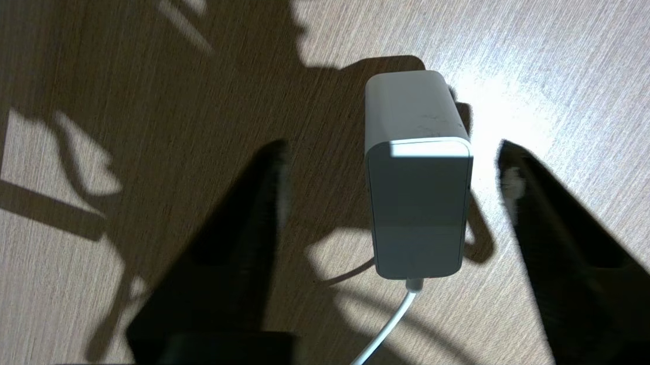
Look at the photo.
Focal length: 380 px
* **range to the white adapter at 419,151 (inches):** 4
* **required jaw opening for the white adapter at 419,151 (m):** 0.03
